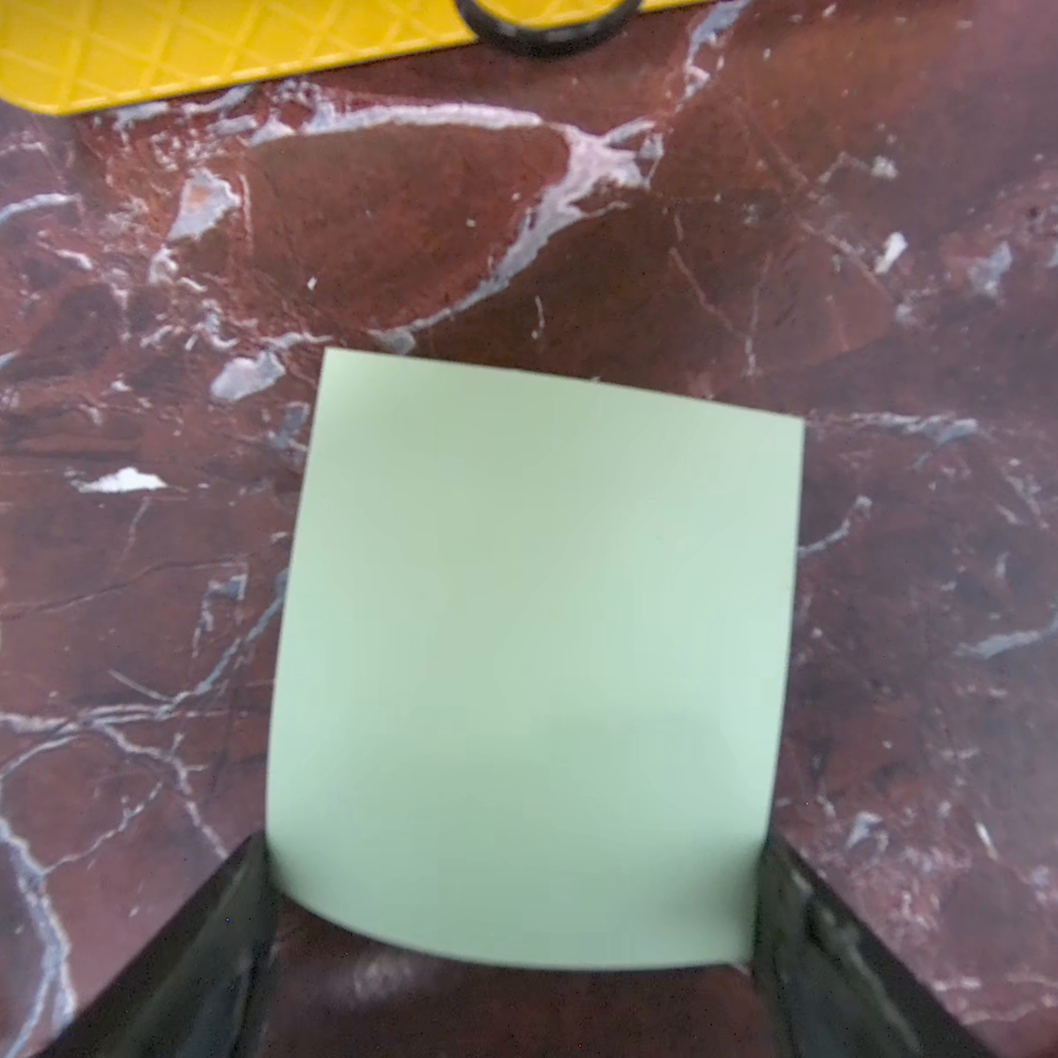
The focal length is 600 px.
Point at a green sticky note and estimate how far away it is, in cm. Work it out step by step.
Location: (536, 623)
Opposite edges: (281, 638), (782, 702)
Span in the image = sqrt((782 - 281)^2 + (702 - 638)^2) = 505 px
True span: about 7.9 cm
Distance = focal length * true span / span in the image = 600 * 7.9 / 505 = 9.4 cm
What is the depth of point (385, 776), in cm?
9.0
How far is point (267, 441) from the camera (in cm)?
10.6
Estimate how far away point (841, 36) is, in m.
0.112
